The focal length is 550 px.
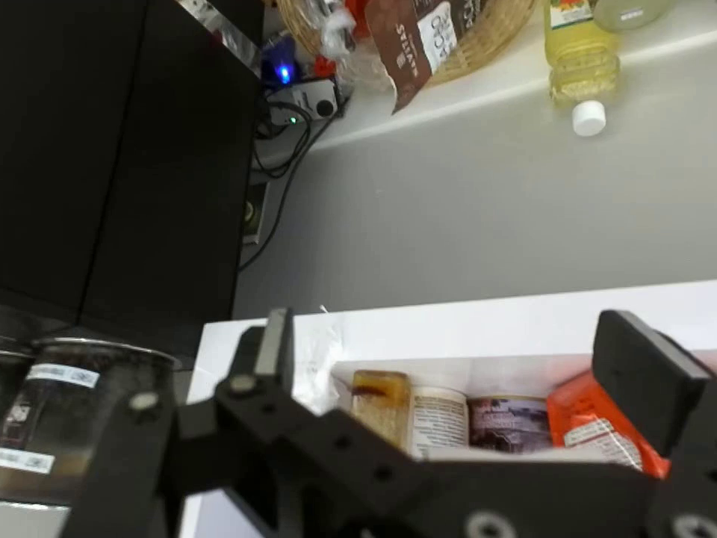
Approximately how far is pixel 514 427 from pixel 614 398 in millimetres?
286

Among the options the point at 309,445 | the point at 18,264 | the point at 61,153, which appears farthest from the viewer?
the point at 61,153

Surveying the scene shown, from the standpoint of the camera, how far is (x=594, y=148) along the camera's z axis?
0.608 metres

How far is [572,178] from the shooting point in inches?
23.87

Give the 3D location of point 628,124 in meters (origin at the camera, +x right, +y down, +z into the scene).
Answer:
(0.289, -0.155, 0.599)

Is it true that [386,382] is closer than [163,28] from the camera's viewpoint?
Yes

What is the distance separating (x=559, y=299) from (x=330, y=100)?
535mm

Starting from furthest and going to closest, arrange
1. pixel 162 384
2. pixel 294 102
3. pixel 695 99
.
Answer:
pixel 294 102
pixel 695 99
pixel 162 384

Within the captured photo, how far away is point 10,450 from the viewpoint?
1.368 ft

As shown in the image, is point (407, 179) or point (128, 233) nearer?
point (128, 233)

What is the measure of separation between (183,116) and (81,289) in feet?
0.645

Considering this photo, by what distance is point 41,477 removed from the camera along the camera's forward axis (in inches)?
16.21

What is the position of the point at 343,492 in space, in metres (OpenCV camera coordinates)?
(-0.002, 0.034, 0.084)

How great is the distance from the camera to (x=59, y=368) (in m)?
0.444

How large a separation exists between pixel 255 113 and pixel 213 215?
0.477 feet

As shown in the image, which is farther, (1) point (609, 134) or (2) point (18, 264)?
(1) point (609, 134)

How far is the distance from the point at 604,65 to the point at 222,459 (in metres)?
0.590

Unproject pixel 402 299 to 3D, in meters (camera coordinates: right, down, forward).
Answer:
(0.051, 0.036, 0.647)

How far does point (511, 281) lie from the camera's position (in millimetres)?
593

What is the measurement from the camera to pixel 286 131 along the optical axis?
836mm

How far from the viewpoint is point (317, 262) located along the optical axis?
0.733 meters

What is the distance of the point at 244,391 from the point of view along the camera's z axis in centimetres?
11.2

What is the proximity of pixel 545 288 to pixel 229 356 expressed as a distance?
1.071ft
